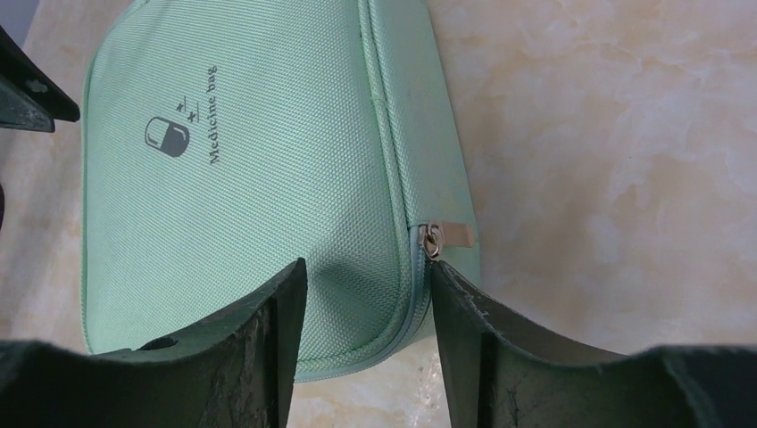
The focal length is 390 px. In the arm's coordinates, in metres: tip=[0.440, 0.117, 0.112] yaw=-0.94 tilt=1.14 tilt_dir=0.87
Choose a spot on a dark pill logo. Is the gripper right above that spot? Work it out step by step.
Dark pill logo: at (166, 134)
Where the gripper would land: (368, 269)
Error right in the image ≈ -0.114 m
Error up in the image ≈ 0.073 m
Image right, in the arm's axes = (cos(yaw), sin(yaw)) = (cos(-0.94), sin(-0.94)) = (0.590, -0.808)
Image up, in the arm's axes = (-sin(yaw), cos(yaw)) = (0.808, 0.590)
Move = error right * image right + error up * image up = -0.114 * (0.590, -0.808) + 0.073 * (0.808, 0.590) = (-0.008, 0.135) m
Target = tip + move = (0.440, 0.117) + (-0.008, 0.135) = (0.432, 0.252) m
Length of the move = sqrt((-0.008)^2 + 0.135^2) = 0.135 m
Lined up (within 0.02 m)? 0.135 >= 0.02, so no
